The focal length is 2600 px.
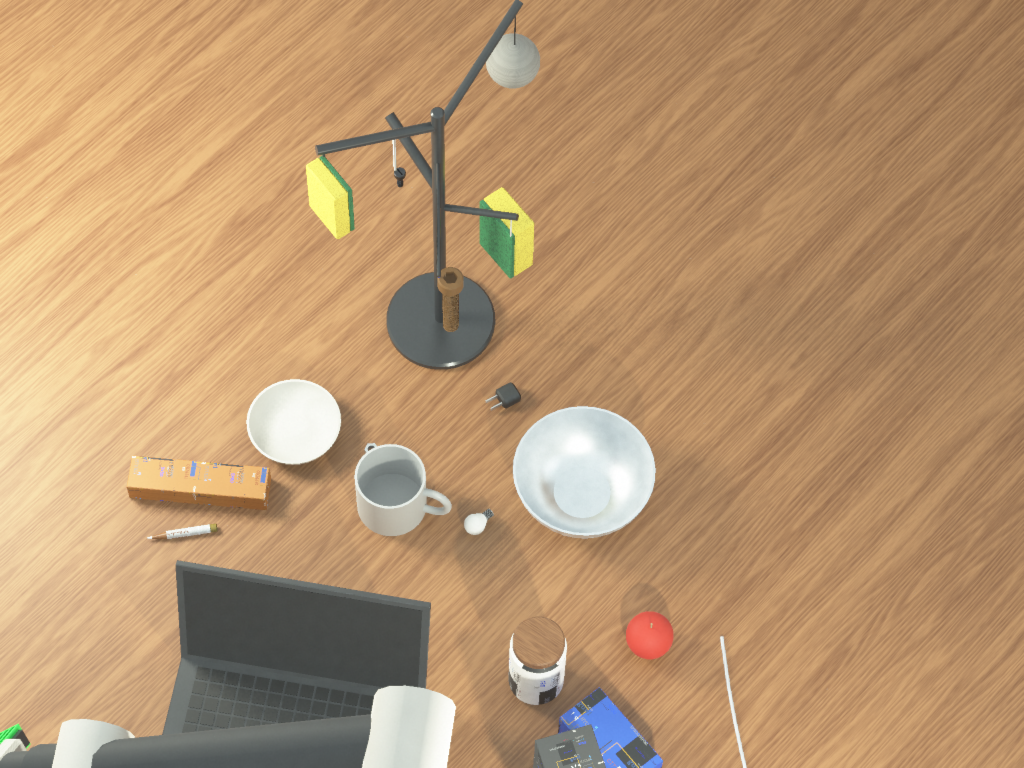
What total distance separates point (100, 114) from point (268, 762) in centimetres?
136.3

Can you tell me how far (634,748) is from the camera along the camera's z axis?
3.147 meters

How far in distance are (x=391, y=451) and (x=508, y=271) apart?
0.902 feet

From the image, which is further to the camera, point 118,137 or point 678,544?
point 118,137

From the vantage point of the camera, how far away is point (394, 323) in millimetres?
3476

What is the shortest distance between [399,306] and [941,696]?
88.0 centimetres

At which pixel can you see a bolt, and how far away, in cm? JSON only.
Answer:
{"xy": [450, 296], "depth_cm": 308.7}

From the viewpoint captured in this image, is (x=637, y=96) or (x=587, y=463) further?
(x=637, y=96)

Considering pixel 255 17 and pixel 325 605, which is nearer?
pixel 325 605

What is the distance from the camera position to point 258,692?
323.5 cm

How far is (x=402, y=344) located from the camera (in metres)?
3.462

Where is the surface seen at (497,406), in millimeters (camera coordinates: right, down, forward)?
(-19, 30, 3426)

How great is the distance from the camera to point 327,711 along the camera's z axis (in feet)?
10.582

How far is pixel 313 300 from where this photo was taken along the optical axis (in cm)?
350.6

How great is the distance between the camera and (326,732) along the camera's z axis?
2.524m

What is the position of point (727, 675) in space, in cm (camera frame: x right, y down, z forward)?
(27.1, 36.7, 326.5)

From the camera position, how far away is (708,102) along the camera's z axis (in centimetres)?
366.3

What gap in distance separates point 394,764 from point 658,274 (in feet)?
4.040
